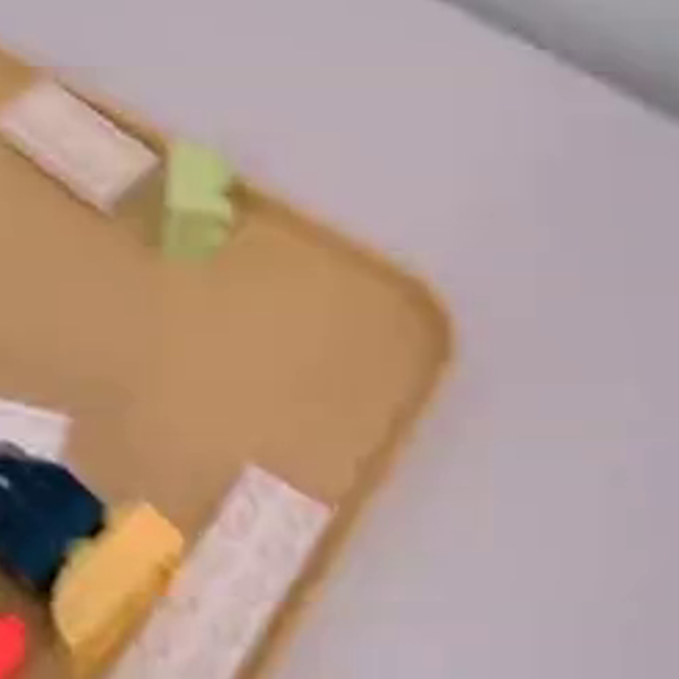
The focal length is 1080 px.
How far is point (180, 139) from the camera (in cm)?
46.5
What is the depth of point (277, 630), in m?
0.343
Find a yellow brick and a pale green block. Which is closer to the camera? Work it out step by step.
Yellow brick: at (117, 589), depth ~ 31.9 cm
Pale green block: at (200, 200), depth ~ 41.0 cm
Comparison: 31.9 < 41.0
Closer: yellow brick
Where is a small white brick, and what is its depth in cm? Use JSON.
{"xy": [78, 147], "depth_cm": 43.8}
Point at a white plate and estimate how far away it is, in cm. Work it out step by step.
Pixel: (213, 608)
Edges: (172, 582), (261, 637)
Size in the image = sqrt((261 - 172)**2 + (637 - 582)**2) = 105 px
True size ~ 3.3 cm
Depth = focal length * true size / size in the image = 1080 * 3.3 / 105 = 33.9 cm
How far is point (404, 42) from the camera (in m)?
0.517
